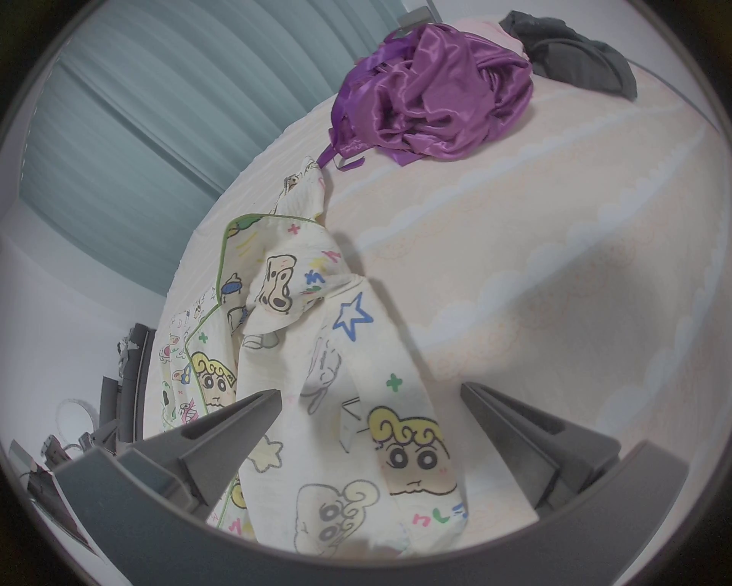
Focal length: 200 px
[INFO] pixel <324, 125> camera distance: 38.7 centimeters
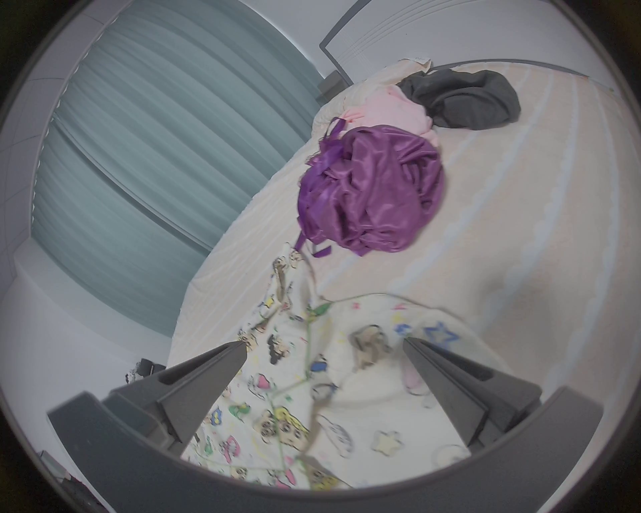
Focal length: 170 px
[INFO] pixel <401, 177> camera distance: 17.0 centimeters
